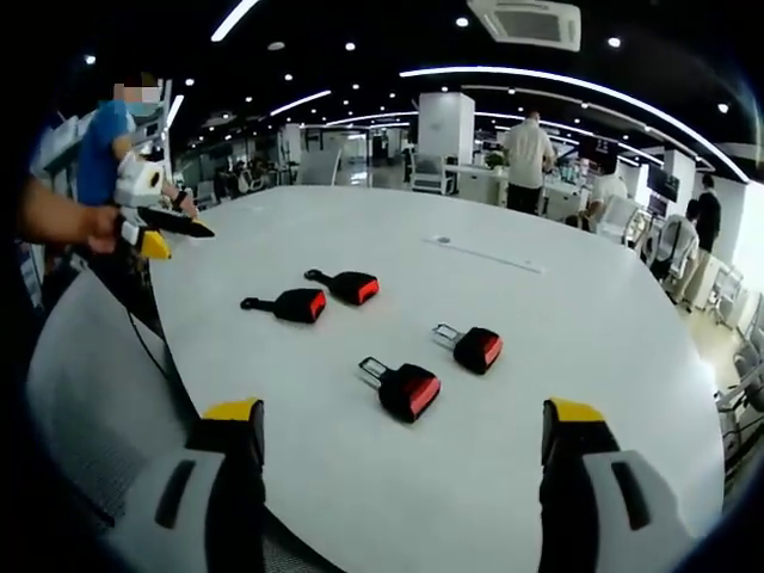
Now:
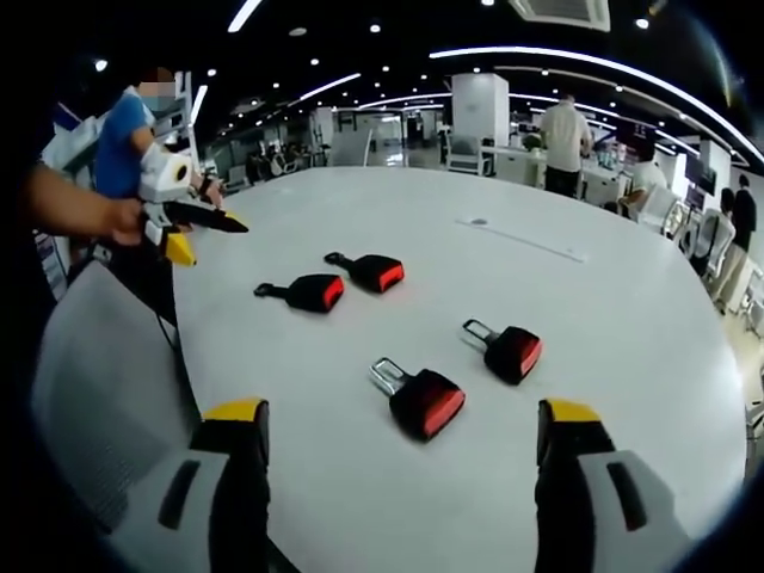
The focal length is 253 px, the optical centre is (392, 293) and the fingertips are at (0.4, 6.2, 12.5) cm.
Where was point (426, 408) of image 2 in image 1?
[409, 395]
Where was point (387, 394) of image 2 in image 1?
[374, 387]
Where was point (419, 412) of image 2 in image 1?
[403, 398]
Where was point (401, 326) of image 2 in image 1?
[380, 332]
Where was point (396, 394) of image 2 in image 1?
[383, 386]
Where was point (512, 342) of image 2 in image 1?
[476, 339]
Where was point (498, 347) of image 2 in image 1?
[464, 345]
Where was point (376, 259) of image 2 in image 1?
[354, 275]
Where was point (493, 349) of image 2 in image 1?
[460, 346]
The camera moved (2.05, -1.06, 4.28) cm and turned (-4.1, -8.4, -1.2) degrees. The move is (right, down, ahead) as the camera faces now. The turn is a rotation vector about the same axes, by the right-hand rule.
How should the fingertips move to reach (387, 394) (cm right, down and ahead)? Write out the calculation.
Same point in image 1: (374, 387)
Lens distortion: small
Corrected for the turn = (374, 387) rotated by (4.1, 8.4, 1.2) degrees = (409, 367)
Shift in y = 367 - 394 = -27 px
Pixels from centre = 367 - 293 = 74 px
Depth = (focal length · move down - pixels from centre · move ahead) / shift = (253 · (-1.06) - 74 · 4.28) / (-27) = (-268.18 - 316.72) / (-27) = -584.9 / (-27) = 21.7 cm
Right of the camera ≈ -0.4 cm
Down from the camera ≈ 9.2 cm
Offset = (right, down, depth) - fingertips = (-0.4, 9.2, 21.7) - (0.4, 6.2, 12.5) = (-0.8, 3.0, 9.2) cm
Would the fingertips close on that exact spot? no
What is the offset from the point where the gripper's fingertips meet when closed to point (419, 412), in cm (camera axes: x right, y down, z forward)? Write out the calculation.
Same point in image 1: (403, 398)
Lens distortion: too large to triangulate
Estimated depth ≈ 17.5 cm
Right of the camera ≈ 2.0 cm
Down from the camera ≈ 9.0 cm
Offset = (right, down, depth) - fingertips = (2.0, 9.0, 17.5) - (0.4, 6.2, 12.5) = (1.6, 2.8, 5.0) cm
Would the fingertips close on that exact spot? no
